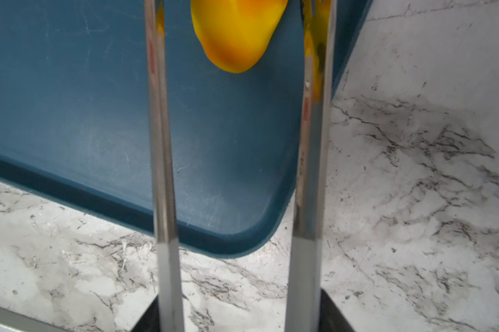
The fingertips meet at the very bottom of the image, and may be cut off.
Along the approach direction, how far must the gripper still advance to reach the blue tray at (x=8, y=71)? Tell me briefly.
Estimated 96mm.
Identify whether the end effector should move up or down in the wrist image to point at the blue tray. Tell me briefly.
Up, as the camera sees it.
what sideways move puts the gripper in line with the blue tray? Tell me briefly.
Estimate: 137mm to the left.
